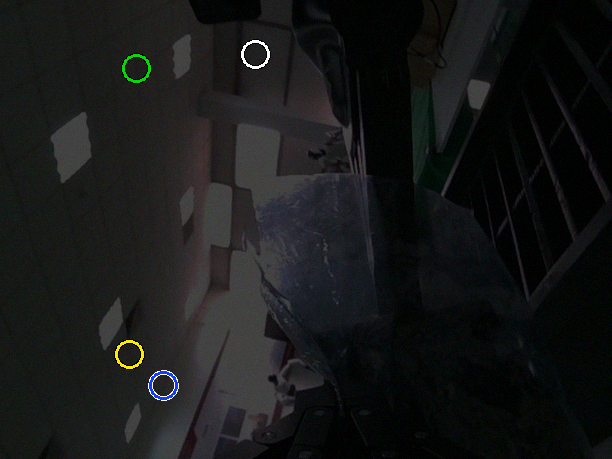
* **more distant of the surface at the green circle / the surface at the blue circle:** The surface at the blue circle.
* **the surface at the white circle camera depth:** 7.8 meters.
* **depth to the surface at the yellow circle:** 7.0 meters.
